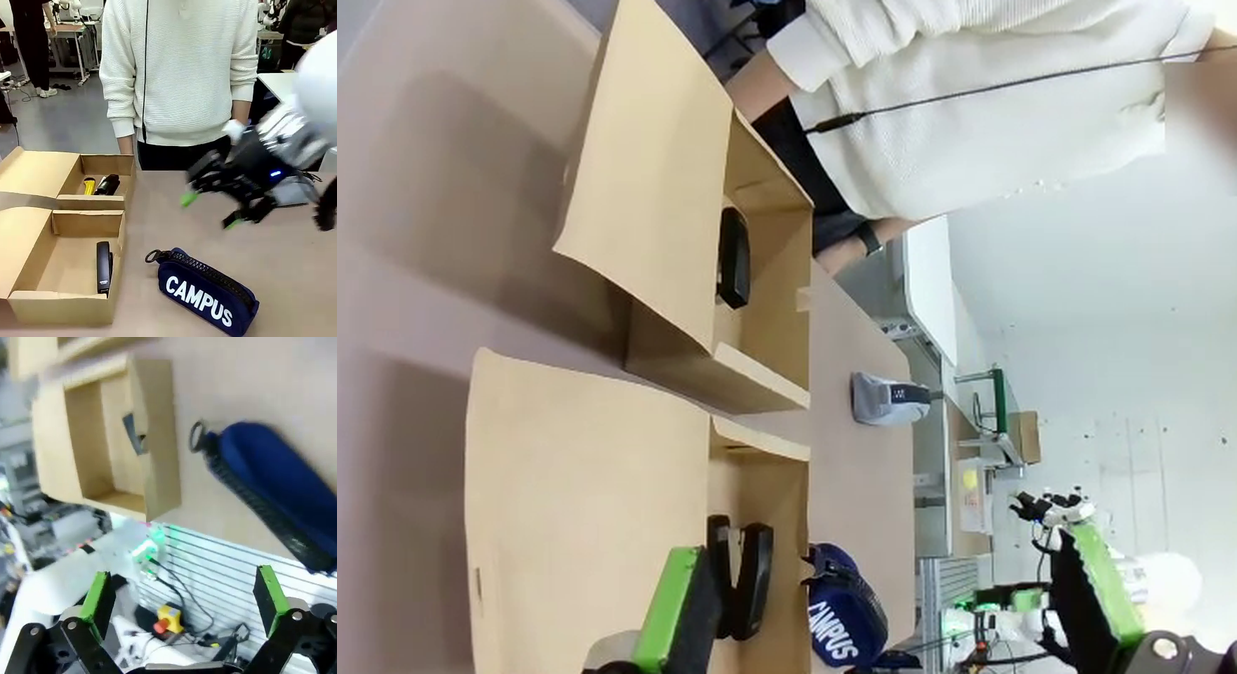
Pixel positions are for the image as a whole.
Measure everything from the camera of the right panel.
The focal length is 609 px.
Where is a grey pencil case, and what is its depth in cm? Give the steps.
Pixel: (892, 399)
Endpoints: (883, 426), (893, 380)
Size in pixels = √((893 - 883)² + (426 - 380)²) = 47 px
Real size ≈ 7.9 cm
Distance = focal length · real size / size in pixels = 609 · 7.9 / 47 = 102.4 cm
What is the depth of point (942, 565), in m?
2.006
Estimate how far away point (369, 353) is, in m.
0.257
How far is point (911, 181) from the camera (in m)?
0.855
